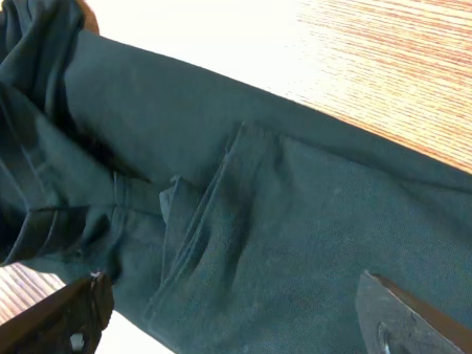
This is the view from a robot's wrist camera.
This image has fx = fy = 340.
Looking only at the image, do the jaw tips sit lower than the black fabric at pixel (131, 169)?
Yes.
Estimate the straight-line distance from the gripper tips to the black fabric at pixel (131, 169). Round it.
Approx. 7 inches.
